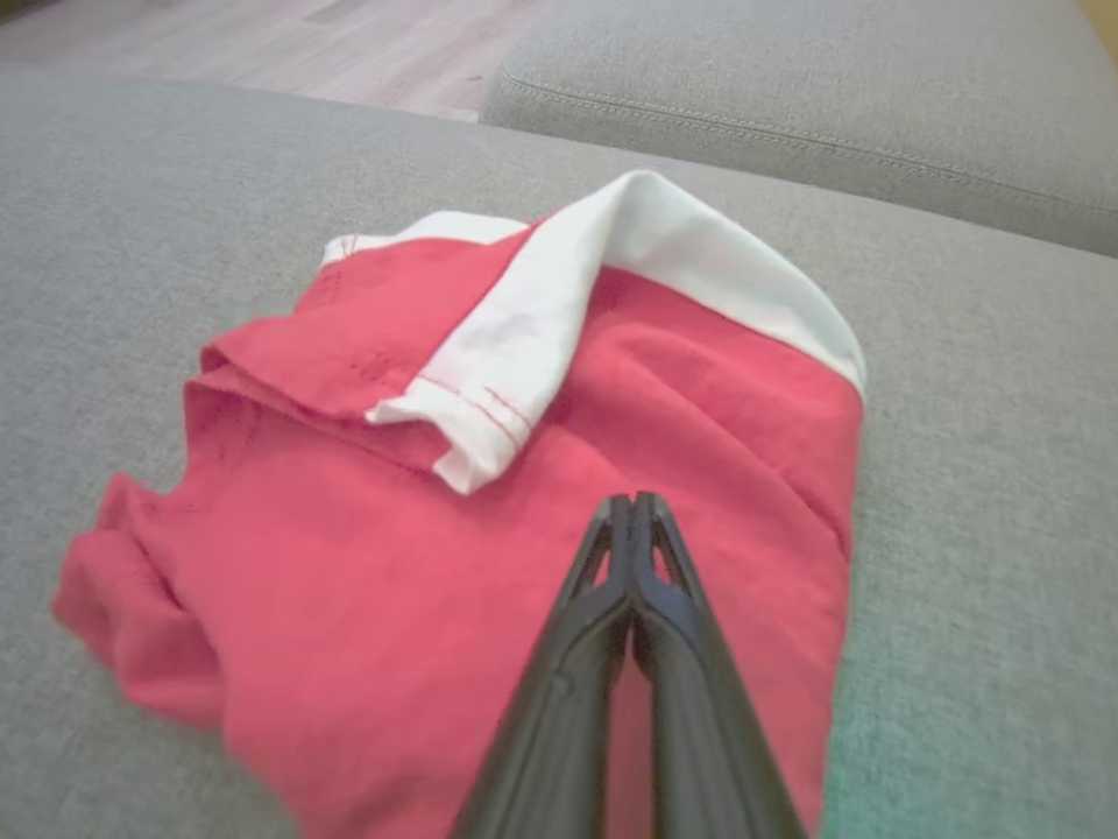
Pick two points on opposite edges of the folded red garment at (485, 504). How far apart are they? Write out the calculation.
Real span ≈ 17.1 cm
Edge pixels: (101, 510), (852, 500)
Span in pixels = √((852 - 101)² + (510 - 500)²) = 751 px
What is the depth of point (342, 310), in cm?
13.3
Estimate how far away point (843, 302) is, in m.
0.219
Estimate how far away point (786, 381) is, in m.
0.148
